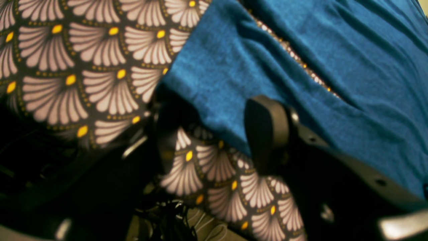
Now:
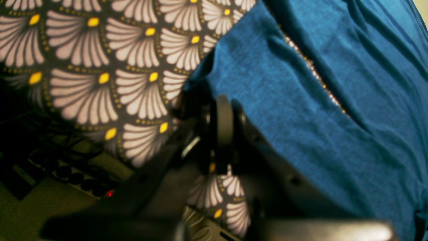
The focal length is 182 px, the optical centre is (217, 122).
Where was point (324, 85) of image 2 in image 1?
[304, 65]
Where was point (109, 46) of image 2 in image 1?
[73, 49]
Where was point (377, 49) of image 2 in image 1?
[360, 22]
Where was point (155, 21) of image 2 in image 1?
[117, 20]
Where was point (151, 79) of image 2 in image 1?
[119, 76]
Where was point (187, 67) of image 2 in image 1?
[155, 61]
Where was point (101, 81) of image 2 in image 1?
[68, 82]
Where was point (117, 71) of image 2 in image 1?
[84, 72]
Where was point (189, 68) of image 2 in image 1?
[157, 62]
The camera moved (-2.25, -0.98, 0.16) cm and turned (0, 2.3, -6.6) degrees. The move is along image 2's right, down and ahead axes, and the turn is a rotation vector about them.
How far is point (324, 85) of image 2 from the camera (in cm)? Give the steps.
Match in image 1: (304, 65)
Lens distortion: small
Without the rotation = (304, 65) rotated by (0, -2.3, 6.6) degrees = (301, 76)
Parallax in x = 301 - 324 = -23 px
Pixels from centre = 301 - 217 = 84 px
Depth = (focal length × move right - pixels from centre × move ahead) / parallax = (182 × (-2.25) - 84 × 0.16) / (-23) = (-409.5 - 13.44) / (-23) = -422.94 / (-23) = 18.4 cm
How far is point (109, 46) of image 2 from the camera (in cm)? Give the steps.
Match in image 1: (73, 49)
Lens distortion: small
Without the rotation = (73, 49) rotated by (0, -2.3, 6.6) degrees = (71, 30)
Parallax in x = 71 - 109 = -38 px
Pixels from centre = 71 - 217 = -146 px
Depth = (focal length × move right - pixels from centre × move ahead) / parallax = (182 × (-2.25) - (-146) × 0.16) / (-38) = (-409.5 - (-23.36)) / (-38) = -386.14 / (-38) = 10.2 cm
